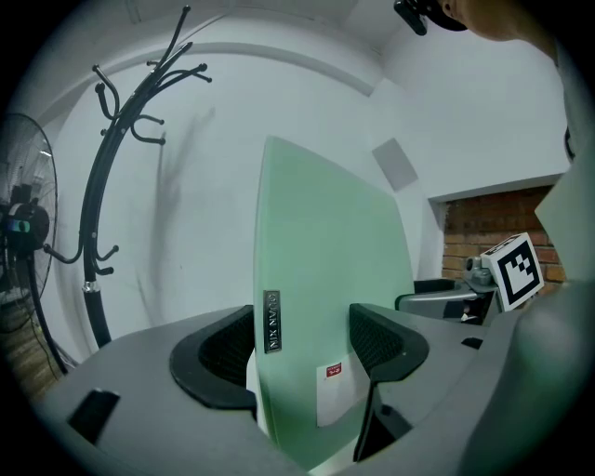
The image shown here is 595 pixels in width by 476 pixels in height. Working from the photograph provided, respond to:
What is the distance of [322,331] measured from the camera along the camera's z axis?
96 mm

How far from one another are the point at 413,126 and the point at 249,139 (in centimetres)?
80.5

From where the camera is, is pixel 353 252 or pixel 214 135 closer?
pixel 353 252

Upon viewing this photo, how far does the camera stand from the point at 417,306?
0.407ft

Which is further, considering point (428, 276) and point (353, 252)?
point (428, 276)

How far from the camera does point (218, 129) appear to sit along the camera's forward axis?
0.41m

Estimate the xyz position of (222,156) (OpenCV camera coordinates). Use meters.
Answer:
(-0.277, -0.282, 0.420)

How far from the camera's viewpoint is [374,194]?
0.15m

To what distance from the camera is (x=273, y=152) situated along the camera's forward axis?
11.4 cm

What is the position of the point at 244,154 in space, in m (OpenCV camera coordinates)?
(-0.202, -0.292, 0.443)

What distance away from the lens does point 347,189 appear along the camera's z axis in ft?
0.45

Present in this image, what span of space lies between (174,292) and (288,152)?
0.55 meters

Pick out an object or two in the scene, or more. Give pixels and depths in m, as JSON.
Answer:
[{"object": "folder", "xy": [325, 308], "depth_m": 0.101}]

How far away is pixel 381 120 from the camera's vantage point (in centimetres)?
54.2

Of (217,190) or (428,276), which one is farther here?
(428,276)

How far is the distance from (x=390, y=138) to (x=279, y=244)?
706 mm

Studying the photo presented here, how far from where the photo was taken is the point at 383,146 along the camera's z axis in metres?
0.53

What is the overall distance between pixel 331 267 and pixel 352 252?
0.03 meters
